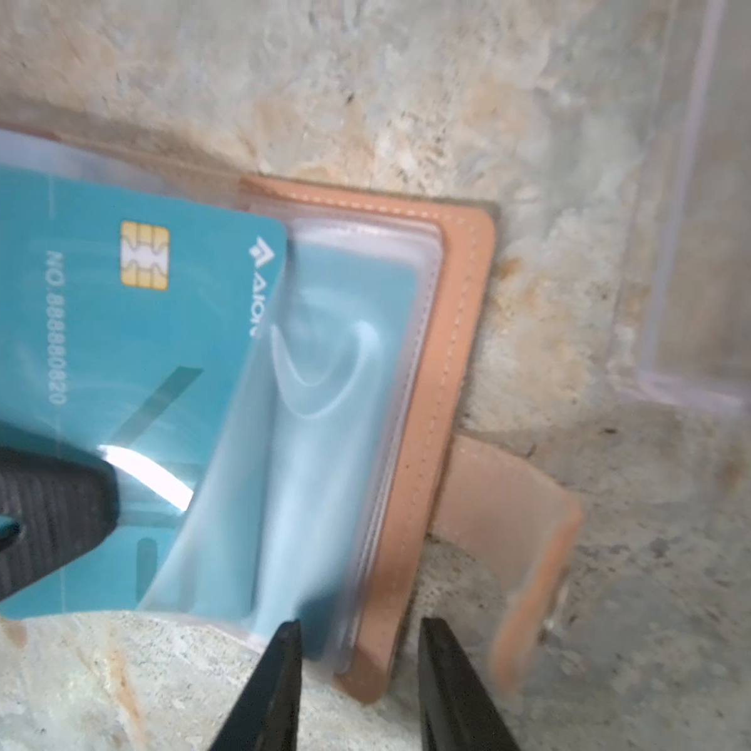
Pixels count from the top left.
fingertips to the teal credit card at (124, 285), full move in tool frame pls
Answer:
Left 4.8 cm; up 6.9 cm; forward 2.1 cm.
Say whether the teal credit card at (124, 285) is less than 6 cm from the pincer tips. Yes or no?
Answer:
No.
